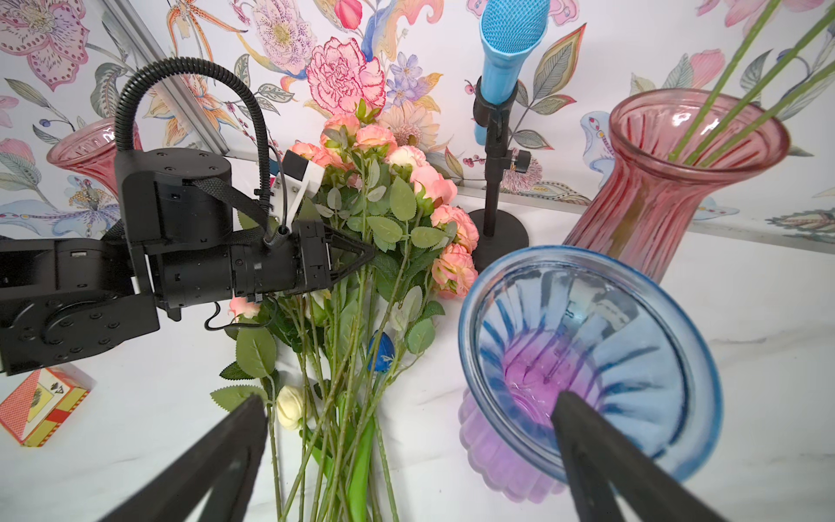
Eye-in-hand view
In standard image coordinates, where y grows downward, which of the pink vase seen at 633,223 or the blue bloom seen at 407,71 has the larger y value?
the pink vase
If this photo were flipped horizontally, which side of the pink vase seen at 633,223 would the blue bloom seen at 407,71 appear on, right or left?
right
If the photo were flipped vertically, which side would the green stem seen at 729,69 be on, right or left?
right
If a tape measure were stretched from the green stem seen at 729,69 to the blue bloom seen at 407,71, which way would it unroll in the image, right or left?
left
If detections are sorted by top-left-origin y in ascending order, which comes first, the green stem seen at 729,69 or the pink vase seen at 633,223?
the green stem
